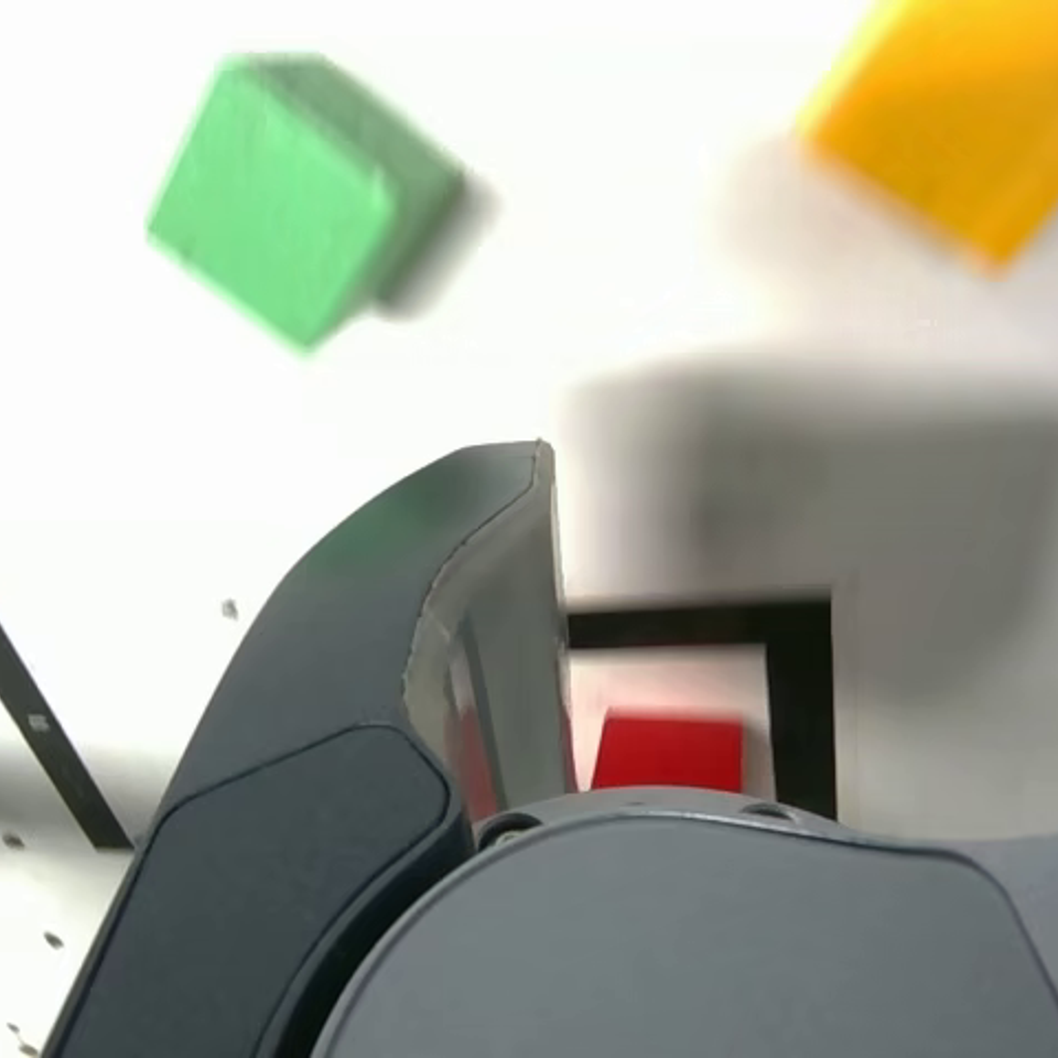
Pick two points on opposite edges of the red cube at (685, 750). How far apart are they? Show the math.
Real span ≈ 4.1 cm
Opposite edges: (599, 748), (744, 753)
Span in pixels = √((744 - 599)² + (753 - 748)²) = 145 px
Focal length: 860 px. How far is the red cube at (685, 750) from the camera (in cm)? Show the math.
Distance = focal length · real span / span in pixels = 860 · 4.1 / 145 = 24.3 cm
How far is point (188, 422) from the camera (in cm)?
23.5
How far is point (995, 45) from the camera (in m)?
0.13
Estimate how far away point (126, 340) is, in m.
0.23
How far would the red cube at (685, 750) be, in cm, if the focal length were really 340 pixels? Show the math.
Distance = focal length · real span / span in pixels = 340 · 4.1 / 145 = 9.6 cm
